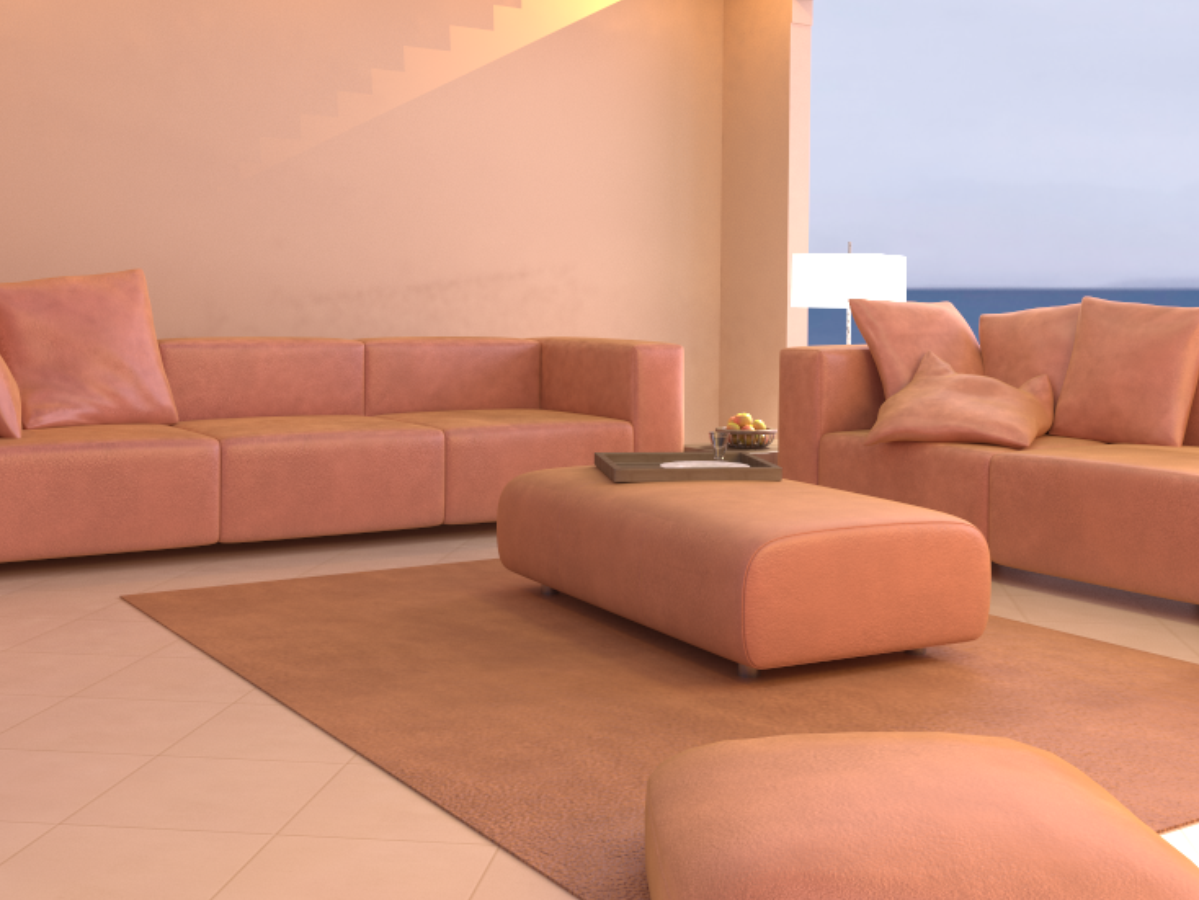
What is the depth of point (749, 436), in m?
5.462
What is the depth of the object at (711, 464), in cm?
385.8
